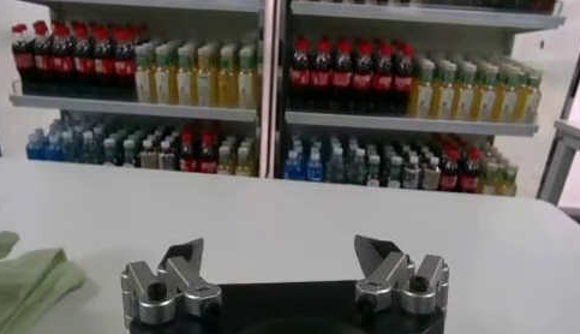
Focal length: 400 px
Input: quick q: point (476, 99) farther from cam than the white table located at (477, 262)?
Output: yes
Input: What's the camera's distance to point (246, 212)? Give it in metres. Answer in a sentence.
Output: I'd estimate 0.51 meters.
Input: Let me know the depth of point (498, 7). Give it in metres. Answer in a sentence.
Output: The camera is 1.34 meters from point (498, 7).
